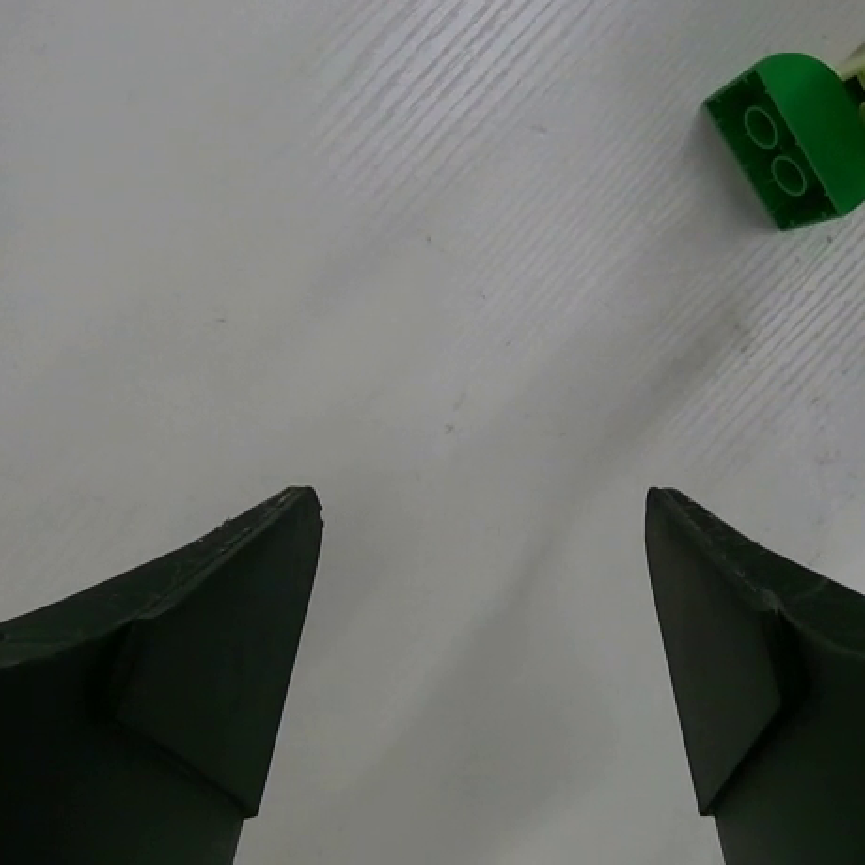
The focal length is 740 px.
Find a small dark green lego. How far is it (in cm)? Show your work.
Position in the image: (786, 117)
Opposite edges: (757, 66), (845, 212)
Size in the image = sqrt((845 - 757)^2 + (212 - 66)^2) = 170 px
True size ≈ 4.6 cm
Depth = focal length * true size / size in the image = 740 * 4.6 / 170 = 20.0 cm
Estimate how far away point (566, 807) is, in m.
0.242
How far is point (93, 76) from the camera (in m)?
0.194
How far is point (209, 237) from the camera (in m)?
0.204
